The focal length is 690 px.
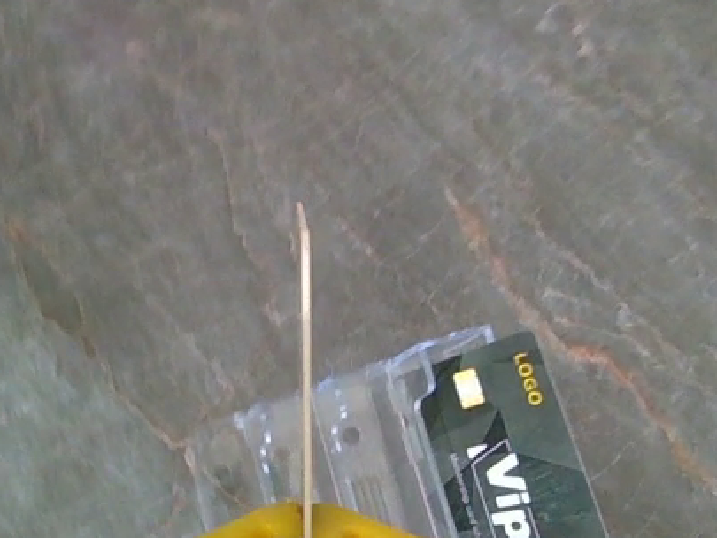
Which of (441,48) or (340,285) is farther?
(441,48)

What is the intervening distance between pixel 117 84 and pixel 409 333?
18.3 centimetres

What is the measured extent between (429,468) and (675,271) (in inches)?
7.30

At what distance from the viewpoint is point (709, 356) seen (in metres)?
0.33

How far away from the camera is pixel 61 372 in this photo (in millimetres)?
283

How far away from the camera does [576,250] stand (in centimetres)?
33.6

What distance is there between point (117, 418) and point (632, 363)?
23.0 cm

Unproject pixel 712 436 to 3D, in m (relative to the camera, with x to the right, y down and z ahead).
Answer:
(0.158, 0.075, 0.318)

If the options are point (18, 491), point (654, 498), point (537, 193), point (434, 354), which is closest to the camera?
point (434, 354)

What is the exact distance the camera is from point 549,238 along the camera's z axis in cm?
33.6

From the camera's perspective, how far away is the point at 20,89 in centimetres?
31.9

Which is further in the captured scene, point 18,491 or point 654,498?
point 654,498

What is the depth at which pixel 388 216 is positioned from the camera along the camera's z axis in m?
0.33

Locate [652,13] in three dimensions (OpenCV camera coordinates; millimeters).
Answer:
(159, -139, 386)

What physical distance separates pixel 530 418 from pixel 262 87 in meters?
0.21

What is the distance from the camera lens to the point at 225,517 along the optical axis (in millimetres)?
276

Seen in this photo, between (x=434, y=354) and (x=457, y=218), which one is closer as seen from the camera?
(x=434, y=354)

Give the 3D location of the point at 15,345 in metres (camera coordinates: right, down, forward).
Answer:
(-0.146, 0.033, 0.284)

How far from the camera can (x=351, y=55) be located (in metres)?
0.35

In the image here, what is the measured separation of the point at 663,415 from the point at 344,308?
15.1 centimetres

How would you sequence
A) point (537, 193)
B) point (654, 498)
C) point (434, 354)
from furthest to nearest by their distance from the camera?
point (537, 193) → point (654, 498) → point (434, 354)

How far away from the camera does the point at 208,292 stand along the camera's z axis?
30.3 centimetres

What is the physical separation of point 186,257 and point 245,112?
0.257 feet
